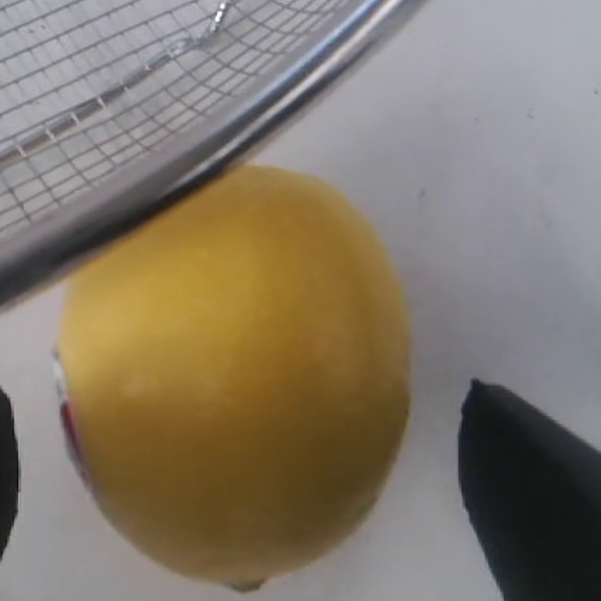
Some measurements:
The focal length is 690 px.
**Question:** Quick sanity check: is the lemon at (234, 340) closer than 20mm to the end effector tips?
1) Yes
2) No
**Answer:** 2)

